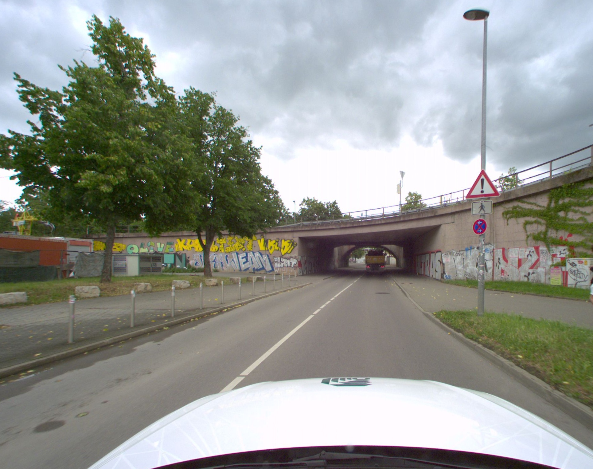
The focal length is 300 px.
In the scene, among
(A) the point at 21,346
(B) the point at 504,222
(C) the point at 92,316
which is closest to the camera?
(A) the point at 21,346

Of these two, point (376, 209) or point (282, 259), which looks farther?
point (282, 259)

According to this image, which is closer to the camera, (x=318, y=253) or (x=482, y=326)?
(x=482, y=326)

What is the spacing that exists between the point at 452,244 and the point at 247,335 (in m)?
19.1

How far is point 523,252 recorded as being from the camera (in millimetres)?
15494

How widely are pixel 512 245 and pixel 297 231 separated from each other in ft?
74.3

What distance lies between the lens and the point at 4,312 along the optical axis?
1045cm

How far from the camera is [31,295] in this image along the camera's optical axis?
12.9 metres

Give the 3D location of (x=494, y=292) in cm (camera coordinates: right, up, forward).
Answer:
(924, -263, 1246)

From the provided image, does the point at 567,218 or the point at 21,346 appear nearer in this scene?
the point at 21,346

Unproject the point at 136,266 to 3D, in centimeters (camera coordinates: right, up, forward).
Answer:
(-1137, -245, 2367)

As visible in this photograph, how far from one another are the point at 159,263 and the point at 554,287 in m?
26.6

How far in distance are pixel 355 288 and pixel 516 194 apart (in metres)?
11.1

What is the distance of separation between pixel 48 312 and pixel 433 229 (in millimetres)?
25317

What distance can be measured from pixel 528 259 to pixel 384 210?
13796 mm

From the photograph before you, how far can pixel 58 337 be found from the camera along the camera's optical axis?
6883 millimetres

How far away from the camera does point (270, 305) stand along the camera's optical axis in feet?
39.7

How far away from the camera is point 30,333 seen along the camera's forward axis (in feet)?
24.4

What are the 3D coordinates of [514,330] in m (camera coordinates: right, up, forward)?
(4.22, -1.81, 5.05)

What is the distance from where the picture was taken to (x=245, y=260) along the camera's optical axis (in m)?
37.8

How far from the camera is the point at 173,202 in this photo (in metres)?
16.4

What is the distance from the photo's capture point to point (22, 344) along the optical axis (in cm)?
641

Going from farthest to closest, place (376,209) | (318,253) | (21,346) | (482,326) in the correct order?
(318,253)
(376,209)
(21,346)
(482,326)
